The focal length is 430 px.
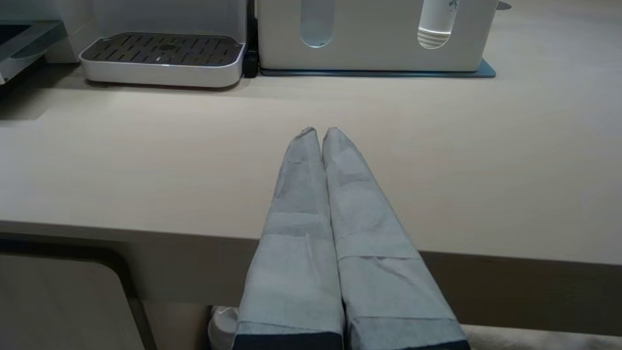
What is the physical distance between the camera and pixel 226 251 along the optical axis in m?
0.331

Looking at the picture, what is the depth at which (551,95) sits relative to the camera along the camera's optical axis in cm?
52.6

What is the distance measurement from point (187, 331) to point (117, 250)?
0.810ft

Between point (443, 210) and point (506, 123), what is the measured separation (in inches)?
6.83

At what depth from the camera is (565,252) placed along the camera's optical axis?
0.328 meters

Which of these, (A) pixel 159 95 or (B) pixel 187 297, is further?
(A) pixel 159 95

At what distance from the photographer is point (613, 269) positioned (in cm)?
32.5

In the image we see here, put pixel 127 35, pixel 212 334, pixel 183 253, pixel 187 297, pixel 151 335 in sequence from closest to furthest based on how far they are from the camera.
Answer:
pixel 183 253
pixel 187 297
pixel 151 335
pixel 127 35
pixel 212 334

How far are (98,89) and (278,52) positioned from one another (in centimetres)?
21.9

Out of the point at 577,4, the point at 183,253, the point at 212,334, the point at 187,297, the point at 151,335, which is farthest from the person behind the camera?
the point at 577,4

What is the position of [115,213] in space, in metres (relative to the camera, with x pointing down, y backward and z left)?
(0.031, -0.333, 0.155)

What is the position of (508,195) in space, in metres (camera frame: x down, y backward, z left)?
(0.017, -0.376, -0.167)

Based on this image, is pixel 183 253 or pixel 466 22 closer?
pixel 183 253

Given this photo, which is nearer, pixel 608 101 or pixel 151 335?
pixel 151 335

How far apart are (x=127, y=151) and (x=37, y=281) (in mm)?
138

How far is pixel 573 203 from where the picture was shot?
14.66 inches

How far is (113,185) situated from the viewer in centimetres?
36.0

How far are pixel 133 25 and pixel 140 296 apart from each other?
0.357m

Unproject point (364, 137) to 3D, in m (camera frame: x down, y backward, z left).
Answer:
(-0.037, -0.435, -0.053)

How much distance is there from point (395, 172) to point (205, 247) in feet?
0.588

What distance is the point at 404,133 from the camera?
445mm

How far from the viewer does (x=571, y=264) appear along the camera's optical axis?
0.323 m

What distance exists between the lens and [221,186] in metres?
0.365
